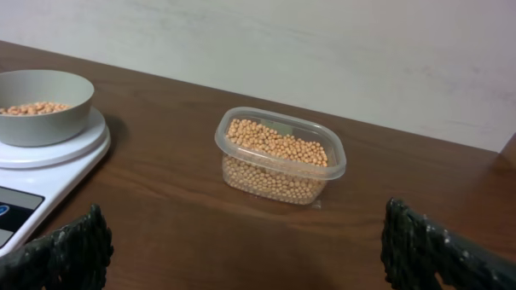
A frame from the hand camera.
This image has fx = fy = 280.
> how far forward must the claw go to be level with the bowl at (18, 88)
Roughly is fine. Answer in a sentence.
The forward offset of the bowl at (18, 88) from the gripper's fingertips along the tool axis is 26 cm.
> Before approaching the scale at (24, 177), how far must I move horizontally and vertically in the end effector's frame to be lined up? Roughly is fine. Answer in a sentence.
The in-plane displacement from the gripper axis to the scale at (24, 177) amounts to 22 cm left and 9 cm down.
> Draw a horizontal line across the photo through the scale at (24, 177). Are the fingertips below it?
Yes.
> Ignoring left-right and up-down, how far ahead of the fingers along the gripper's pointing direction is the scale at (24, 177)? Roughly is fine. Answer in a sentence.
The approach-axis offset between the TCP and the scale is 16 cm.
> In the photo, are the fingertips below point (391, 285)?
No.
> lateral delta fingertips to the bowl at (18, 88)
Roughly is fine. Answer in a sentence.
The side offset from the fingertips to the bowl at (18, 88) works out to 28 cm left.
